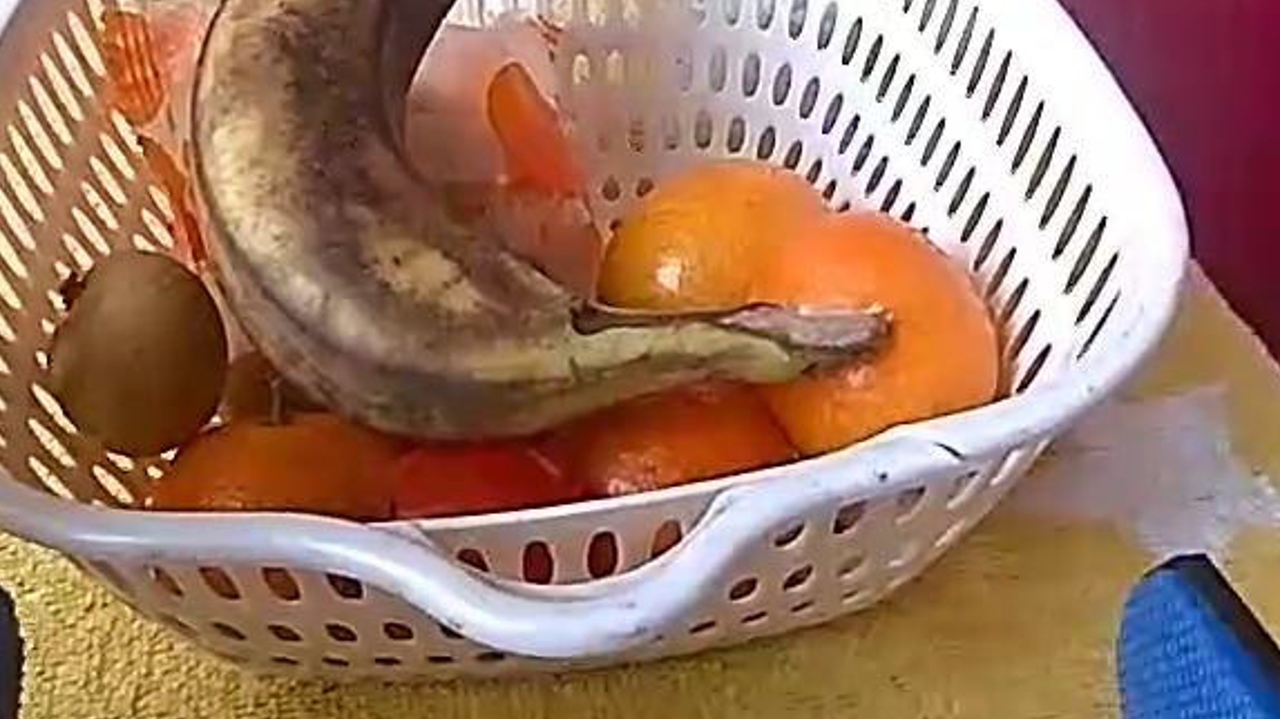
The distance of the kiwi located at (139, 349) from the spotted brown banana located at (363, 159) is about 4cm.
